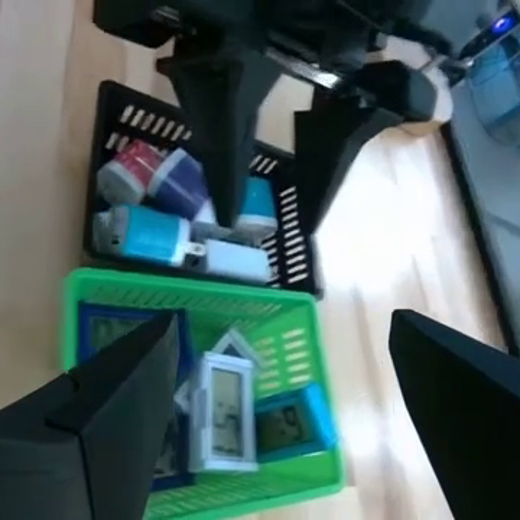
**what's the forward distance to the green basket @ column 272, row 315 from the fingertips along the gripper's axis
A rough figure will do.**
around 7 inches

